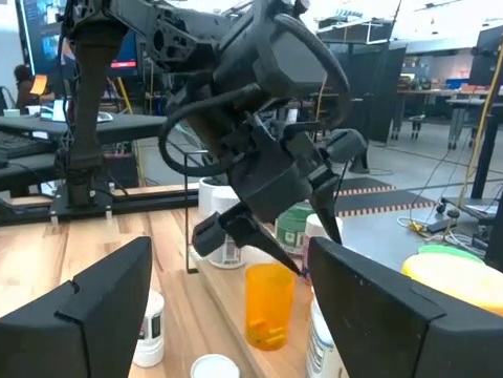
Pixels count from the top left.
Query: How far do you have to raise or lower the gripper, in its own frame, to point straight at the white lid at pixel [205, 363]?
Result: Down: 8.8 in.
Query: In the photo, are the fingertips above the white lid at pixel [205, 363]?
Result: Yes.
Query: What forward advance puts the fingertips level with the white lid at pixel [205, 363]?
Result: Approximately 6.2 in.
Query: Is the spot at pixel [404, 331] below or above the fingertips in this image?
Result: Below.
